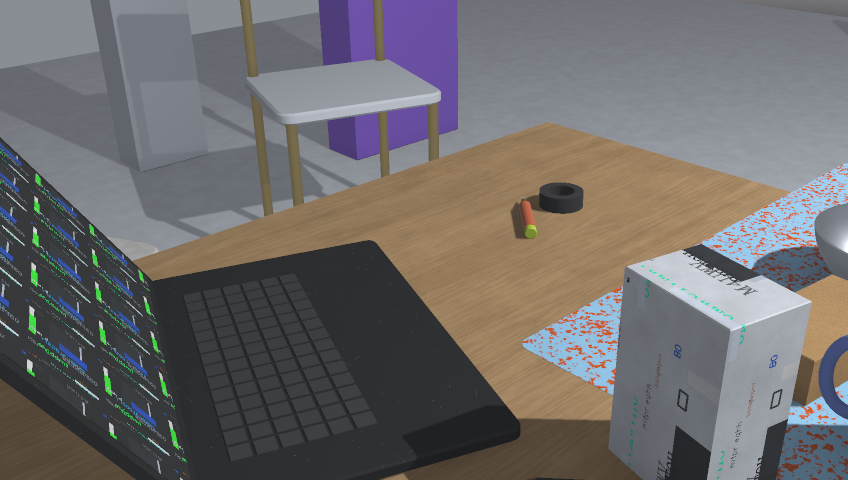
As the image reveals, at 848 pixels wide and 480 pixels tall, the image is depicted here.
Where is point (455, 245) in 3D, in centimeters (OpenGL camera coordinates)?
(3.5, -0.6, -94.5)

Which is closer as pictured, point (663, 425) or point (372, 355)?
point (663, 425)

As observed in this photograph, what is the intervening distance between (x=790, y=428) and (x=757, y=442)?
11.8cm

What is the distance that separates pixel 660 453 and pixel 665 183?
1.909ft

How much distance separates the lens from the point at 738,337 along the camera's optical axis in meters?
0.50

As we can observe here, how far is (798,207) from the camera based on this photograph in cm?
101.6

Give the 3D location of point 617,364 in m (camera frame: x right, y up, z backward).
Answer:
(0.136, -0.087, -0.597)

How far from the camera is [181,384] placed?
0.70m

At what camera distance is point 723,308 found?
51.2 cm

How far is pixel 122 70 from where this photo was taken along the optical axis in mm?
2841

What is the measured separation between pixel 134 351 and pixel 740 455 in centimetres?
44.9

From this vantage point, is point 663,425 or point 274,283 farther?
point 274,283

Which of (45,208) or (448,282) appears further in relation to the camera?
(448,282)

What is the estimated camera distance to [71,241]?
722 mm

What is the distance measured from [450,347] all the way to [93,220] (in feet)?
7.15

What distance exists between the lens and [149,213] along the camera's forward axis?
2.68m

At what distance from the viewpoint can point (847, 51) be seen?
4.34 meters
